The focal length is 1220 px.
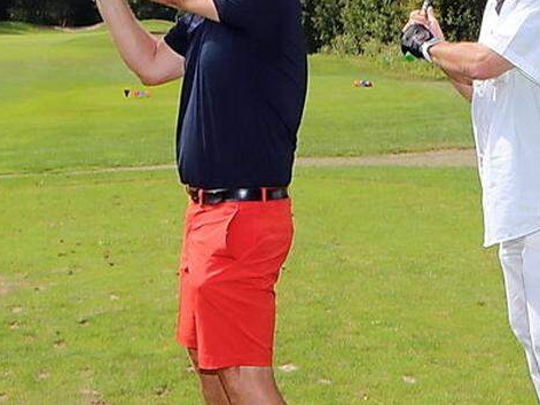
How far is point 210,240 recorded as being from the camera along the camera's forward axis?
4.33 m

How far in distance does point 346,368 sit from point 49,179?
9.68 m

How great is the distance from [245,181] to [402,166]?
463 inches

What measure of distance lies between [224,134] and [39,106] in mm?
24022

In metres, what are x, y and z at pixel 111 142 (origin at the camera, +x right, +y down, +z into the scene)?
(-2.55, -0.97, 20.03)

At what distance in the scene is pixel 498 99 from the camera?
15.5ft

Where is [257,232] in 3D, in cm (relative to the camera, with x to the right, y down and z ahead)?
(-4, 11, 434)

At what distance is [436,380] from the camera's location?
20.5ft

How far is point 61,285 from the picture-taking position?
8.55 meters

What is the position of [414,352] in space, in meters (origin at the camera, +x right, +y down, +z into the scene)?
(0.80, 0.83, 6.72)

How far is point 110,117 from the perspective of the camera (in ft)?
80.8

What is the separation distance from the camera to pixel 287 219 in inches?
176

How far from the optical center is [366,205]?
1177cm

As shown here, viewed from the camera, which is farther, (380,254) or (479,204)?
(479,204)

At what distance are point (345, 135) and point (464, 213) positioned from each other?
931 cm

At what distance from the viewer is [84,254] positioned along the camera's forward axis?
9.66 meters

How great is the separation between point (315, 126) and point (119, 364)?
51.2 feet

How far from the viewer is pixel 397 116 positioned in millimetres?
23614

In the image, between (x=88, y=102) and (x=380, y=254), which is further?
(x=88, y=102)

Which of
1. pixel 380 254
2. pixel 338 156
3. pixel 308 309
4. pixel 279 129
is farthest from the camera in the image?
pixel 338 156

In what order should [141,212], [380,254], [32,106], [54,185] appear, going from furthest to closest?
[32,106] > [54,185] > [141,212] > [380,254]

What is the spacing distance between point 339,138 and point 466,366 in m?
13.8

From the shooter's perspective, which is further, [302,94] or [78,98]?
[78,98]
